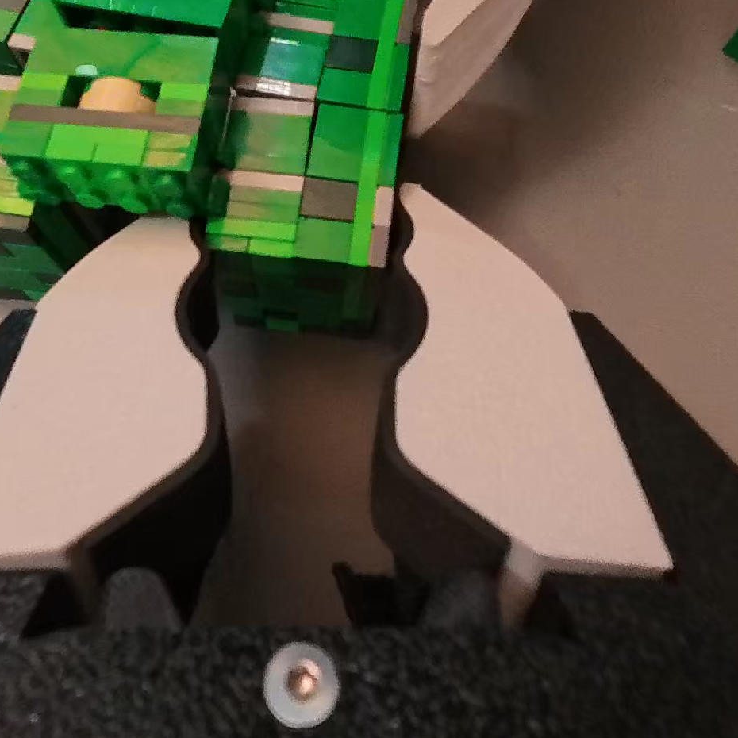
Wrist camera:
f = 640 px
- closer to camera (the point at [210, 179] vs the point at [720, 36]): The point at [210, 179]
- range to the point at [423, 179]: 17cm
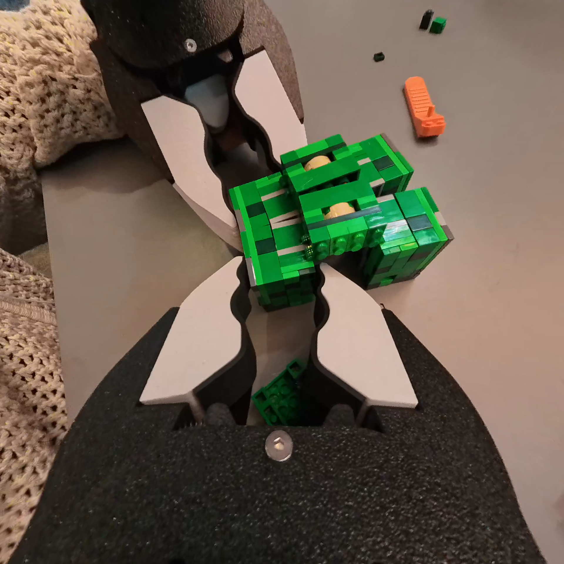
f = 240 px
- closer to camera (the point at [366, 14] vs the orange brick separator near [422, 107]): The orange brick separator near [422, 107]
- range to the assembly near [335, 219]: 10cm
